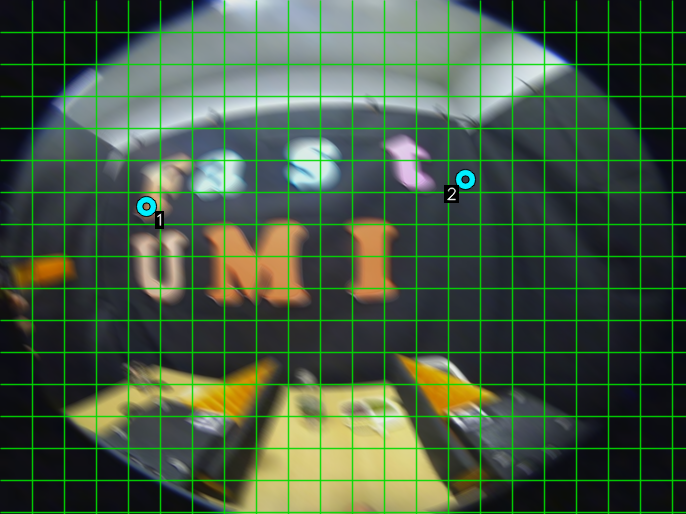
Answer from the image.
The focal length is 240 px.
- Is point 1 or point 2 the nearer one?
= point 1
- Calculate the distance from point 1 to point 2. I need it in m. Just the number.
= 1.400
